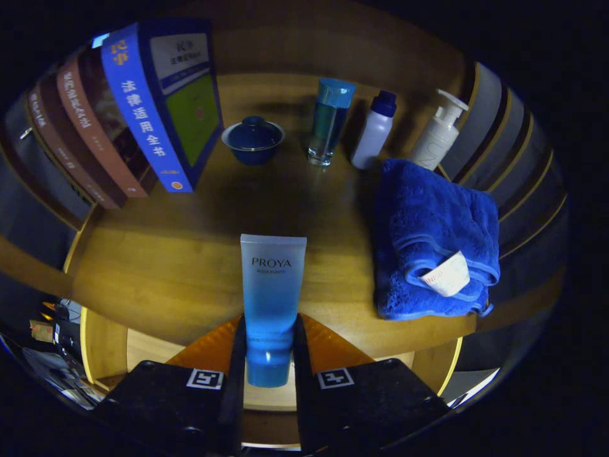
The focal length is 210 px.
> Next: depth of the point at column 257, row 91 minus depth of the point at column 374, row 347.
2.7 in
> Can the camera see the countertop right now?
Yes
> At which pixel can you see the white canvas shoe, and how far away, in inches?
I don't see a white canvas shoe.
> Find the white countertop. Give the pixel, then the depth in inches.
There isn't a white countertop in this view.
> How far away from the viewer does the towel seen at column 432, row 241 sit?
5.6 in
> which one closer to camera, the point at column 275, row 339 or the point at column 243, row 93?
The point at column 275, row 339
